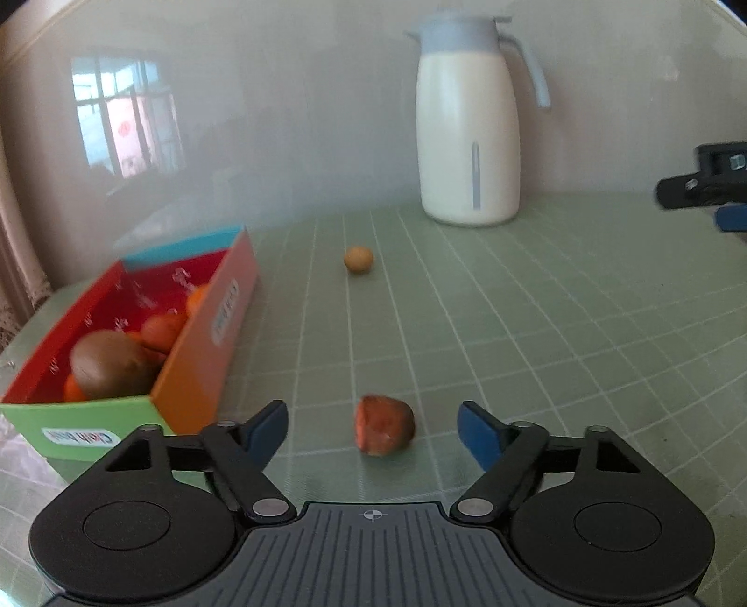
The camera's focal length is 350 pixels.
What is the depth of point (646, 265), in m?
0.285
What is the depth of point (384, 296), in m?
0.293
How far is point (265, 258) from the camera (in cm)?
39.2
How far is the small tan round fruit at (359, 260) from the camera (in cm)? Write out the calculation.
True span ≈ 2.8 cm
Edge pixels: (343, 260), (373, 260)
Apparent span = 373 − 343 = 30 px
Depth = focal length × true span ÷ apparent span = 350 × 2.8 ÷ 30 = 32.7 cm
